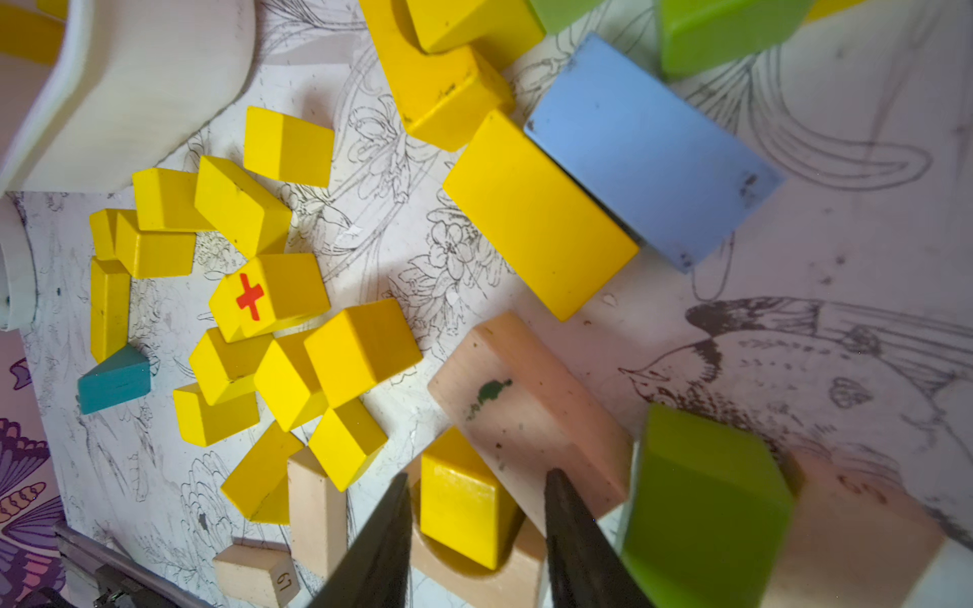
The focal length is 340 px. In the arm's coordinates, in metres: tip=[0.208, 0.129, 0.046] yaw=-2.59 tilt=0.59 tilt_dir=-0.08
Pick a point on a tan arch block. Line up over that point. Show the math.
Tan arch block: at (475, 579)
Where the gripper would land: (497, 469)
Error right in the image ≈ -0.008 m
Error up in the image ≈ -0.040 m
Image right, in the arm's axes = (cos(yaw), sin(yaw)) = (cos(-2.59), sin(-2.59)) = (-0.852, -0.524)
Image up, in the arm's axes = (-sin(yaw), cos(yaw)) = (0.524, -0.852)
Move = error right * image right + error up * image up = -0.008 * (-0.852, -0.524) + (-0.040) * (0.524, -0.852) = (-0.014, 0.038) m
Goal = tip + move = (0.208, 0.129) + (-0.014, 0.038) = (0.194, 0.167) m
Distance to move = sqrt((-0.014)^2 + 0.038^2) = 0.040 m
Lined up to begin with (within 0.02 m)? 0.040 >= 0.02, so no
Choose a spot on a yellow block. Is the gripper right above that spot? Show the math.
Yellow block: at (463, 505)
Where the gripper would land: (497, 469)
Error right in the image ≈ -0.012 m
Error up in the image ≈ -0.016 m
Image right, in the arm's axes = (cos(yaw), sin(yaw)) = (cos(-2.59), sin(-2.59)) = (-0.852, -0.524)
Image up, in the arm's axes = (-sin(yaw), cos(yaw)) = (0.524, -0.852)
Move = error right * image right + error up * image up = -0.012 * (-0.852, -0.524) + (-0.016) * (0.524, -0.852) = (0.002, 0.020) m
Goal = tip + move = (0.208, 0.129) + (0.002, 0.020) = (0.210, 0.149) m
Distance to move = sqrt(0.002^2 + 0.020^2) = 0.02010 m
Lined up (within 0.02 m)? 0.02010 >= 0.02, so no
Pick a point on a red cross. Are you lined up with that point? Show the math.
Red cross: at (250, 297)
Where the gripper would land: (497, 469)
Error right in the image ≈ -0.123 m
Error up in the image ≈ 0.042 m
Image right, in the arm's axes = (cos(yaw), sin(yaw)) = (cos(-2.59), sin(-2.59)) = (-0.852, -0.524)
Image up, in the arm's axes = (-sin(yaw), cos(yaw)) = (0.524, -0.852)
Move = error right * image right + error up * image up = -0.123 * (-0.852, -0.524) + 0.042 * (0.524, -0.852) = (0.127, 0.029) m
Goal = tip + move = (0.208, 0.129) + (0.127, 0.029) = (0.335, 0.158) m
Distance to move = sqrt(0.127^2 + 0.029^2) = 0.130 m
Lined up (within 0.02 m)? 0.130 >= 0.02, so no
